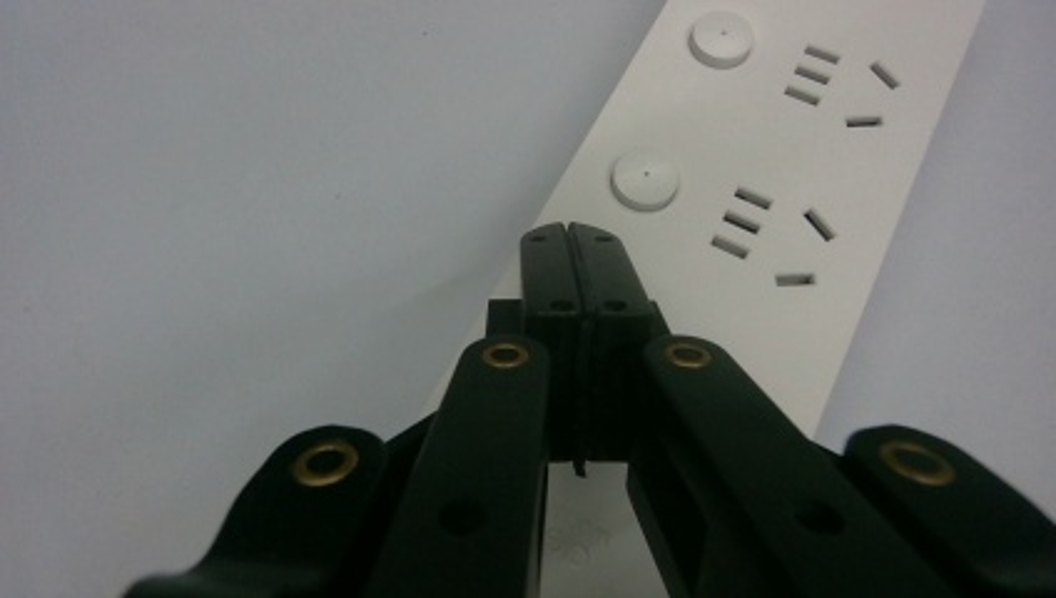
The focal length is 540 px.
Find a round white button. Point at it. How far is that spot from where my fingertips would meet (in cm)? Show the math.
Where the fingertips would meet: at (576, 308), depth ≈ 11.2 cm
Round white button: at (646, 183), depth ≈ 12.0 cm
Forward = object depth - fingertip depth = 12.0 - 11.2 = 0.8 cm
Right of the fingertips ≈ 1.6 cm
Down from the fingertips ≈ -2.8 cm
Total distance = √(forward² + right² + down²) = √(0.8² + 1.6² + (-2.8)²) = 3.3 cm
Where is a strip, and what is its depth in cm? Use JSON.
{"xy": [733, 188], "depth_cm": 11.9}
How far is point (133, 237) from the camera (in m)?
0.159
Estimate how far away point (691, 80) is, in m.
0.129
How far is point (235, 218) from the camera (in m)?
0.158
